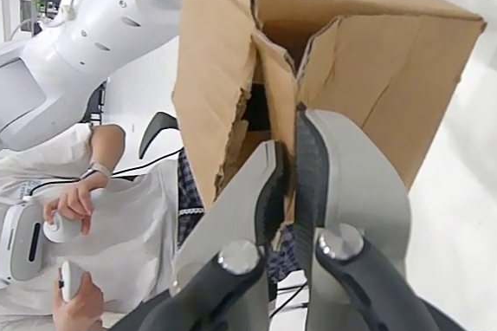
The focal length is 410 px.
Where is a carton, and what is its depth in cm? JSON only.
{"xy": [374, 67], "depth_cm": 13.9}
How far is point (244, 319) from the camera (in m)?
0.080
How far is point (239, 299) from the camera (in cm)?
7.7
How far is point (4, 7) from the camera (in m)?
5.251
